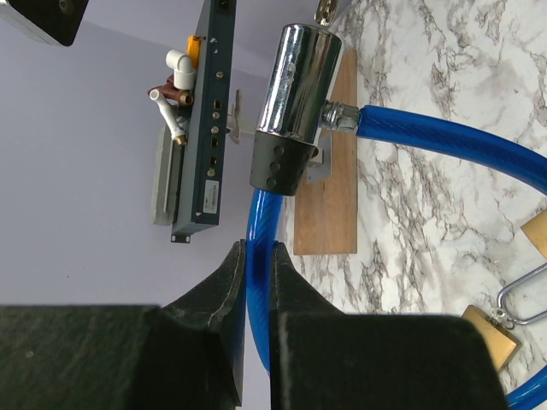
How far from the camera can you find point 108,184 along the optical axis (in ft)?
2.43

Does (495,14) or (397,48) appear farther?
(397,48)

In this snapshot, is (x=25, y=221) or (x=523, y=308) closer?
(x=523, y=308)

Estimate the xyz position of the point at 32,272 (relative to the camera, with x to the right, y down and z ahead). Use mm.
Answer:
(-472, 124, 641)

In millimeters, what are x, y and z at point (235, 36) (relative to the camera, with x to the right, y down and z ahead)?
(-108, -465, 894)

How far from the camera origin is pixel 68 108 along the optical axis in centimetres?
74.2

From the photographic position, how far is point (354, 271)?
651mm

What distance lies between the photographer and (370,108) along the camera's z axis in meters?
0.12

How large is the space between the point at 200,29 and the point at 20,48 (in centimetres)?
43.4

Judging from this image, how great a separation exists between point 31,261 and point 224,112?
19.06 inches

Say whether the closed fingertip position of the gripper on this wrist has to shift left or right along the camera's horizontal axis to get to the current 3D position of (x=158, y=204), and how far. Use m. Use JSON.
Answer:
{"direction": "left", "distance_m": 0.220}

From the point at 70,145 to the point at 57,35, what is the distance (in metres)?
0.64

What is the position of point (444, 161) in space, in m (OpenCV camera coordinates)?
(0.254, -0.073, 0.503)

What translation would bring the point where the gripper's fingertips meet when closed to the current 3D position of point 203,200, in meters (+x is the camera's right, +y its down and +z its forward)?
(-0.101, -0.032, 0.352)

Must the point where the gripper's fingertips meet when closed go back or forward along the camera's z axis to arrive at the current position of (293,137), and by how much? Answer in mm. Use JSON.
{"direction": "back", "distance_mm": 29}

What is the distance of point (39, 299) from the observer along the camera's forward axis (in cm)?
63.6

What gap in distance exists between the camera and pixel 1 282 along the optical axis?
61.7 cm

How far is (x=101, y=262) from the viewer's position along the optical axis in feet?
2.29

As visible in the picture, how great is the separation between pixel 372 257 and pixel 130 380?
0.61 metres

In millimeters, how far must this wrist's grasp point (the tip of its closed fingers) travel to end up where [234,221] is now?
720

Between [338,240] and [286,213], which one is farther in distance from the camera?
[286,213]

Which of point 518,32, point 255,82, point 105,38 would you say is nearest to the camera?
point 518,32

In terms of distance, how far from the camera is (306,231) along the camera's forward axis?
80.0 cm

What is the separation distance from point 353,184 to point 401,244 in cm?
16.8

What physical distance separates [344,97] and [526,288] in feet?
1.66

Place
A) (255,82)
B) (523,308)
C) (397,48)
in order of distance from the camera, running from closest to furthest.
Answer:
1. (523,308)
2. (397,48)
3. (255,82)

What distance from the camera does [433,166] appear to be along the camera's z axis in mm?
518
